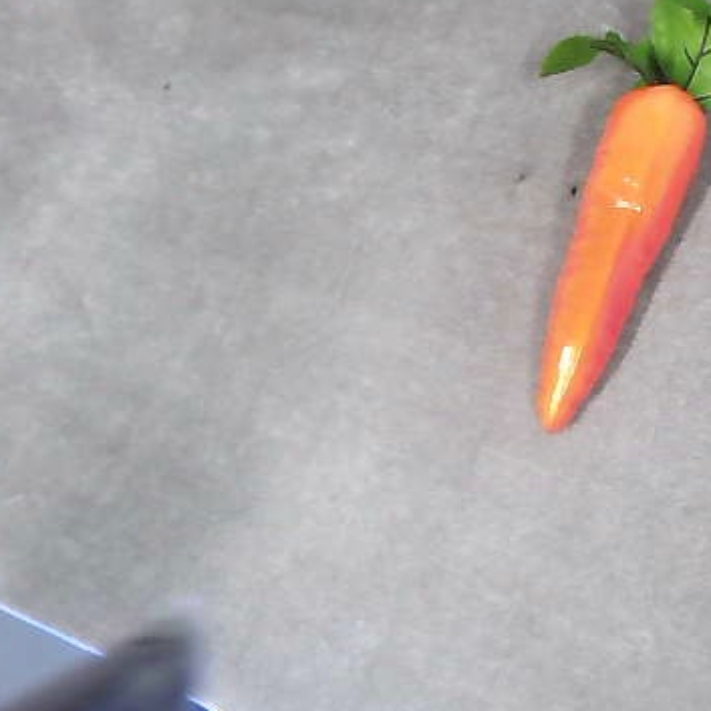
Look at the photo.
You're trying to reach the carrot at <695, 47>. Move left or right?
right

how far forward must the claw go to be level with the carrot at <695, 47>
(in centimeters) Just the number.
27.9

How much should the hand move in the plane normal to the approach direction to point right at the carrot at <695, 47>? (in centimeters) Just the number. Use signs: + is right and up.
[8.7, 9.3]

